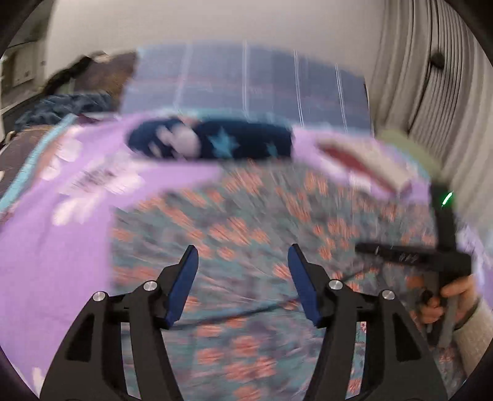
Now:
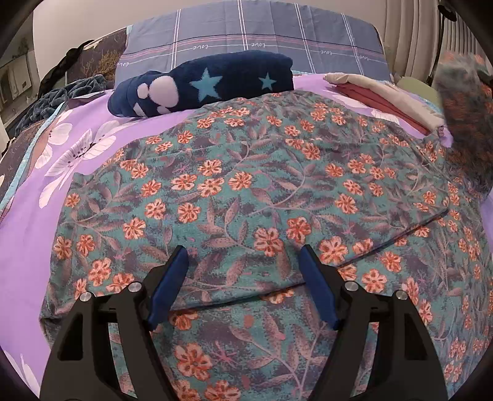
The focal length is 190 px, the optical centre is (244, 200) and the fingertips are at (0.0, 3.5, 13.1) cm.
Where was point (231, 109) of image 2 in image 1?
[247, 176]
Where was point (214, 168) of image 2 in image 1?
[240, 225]
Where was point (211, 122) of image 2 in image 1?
[234, 187]
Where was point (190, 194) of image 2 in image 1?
[226, 241]
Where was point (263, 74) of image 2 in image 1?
[268, 140]
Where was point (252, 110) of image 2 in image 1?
[264, 180]
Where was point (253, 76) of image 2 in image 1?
[259, 139]
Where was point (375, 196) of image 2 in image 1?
[344, 248]
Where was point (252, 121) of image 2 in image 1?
[264, 190]
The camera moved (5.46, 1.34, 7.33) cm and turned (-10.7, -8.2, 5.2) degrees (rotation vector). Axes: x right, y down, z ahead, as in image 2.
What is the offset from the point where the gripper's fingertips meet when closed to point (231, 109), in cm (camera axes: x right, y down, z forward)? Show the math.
Same point in image 1: (247, 176)
Lens distortion: small
Corrected for the turn = (247, 176) rotated by (10.7, 8.2, -5.2) degrees = (271, 137)
Disparity in x = 271 - 231 = 40 px
Pixels from centre = 271 - 244 = 27 px
Depth = (focal length · move right - pixels from centre · move ahead) / disparity = (190 · 5.46 - 27 · 7.33) / 40 = (1037.4 - 197.91) / 40 = 839.49 / 40 = 21.0 cm
Right of the camera ≈ -1.6 cm
Down from the camera ≈ -11.0 cm
Offset = (right, down, depth) - fingertips = (-1.6, -11.0, 21.0) - (0.0, 3.5, 13.1) = (-1.6, -14.5, 7.9) cm
Would closing now pinch that exact spot? no
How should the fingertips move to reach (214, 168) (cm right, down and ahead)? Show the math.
Same point in image 1: (240, 225)
Lens distortion: small
Corrected for the turn = (240, 225) rotated by (10.7, 8.2, -5.2) degrees = (268, 188)
Disparity in x = 268 - 214 = 54 px
Pixels from centre = 268 - 244 = 24 px
Depth = (focal length · move right - pixels from centre · move ahead) / disparity = (190 · 5.46 - 24 · 7.33) / 54 = (1037.4 - 175.92) / 54 = 861.48 / 54 = 16.0 cm
Right of the camera = (x - centre x) · depth / focal length = (214 - 244) · 16.0 / 190 = -2.5 cm
Down from the camera = (y - centre y) · depth / focal length = (168 - 200) · 16.0 / 190 = -2.7 cm
Offset = (right, down, depth) - fingertips = (-2.5, -2.7, 16.0) - (0.0, 3.5, 13.1) = (-2.5, -6.2, 2.9) cm
Would closing now pinch that exact spot? no
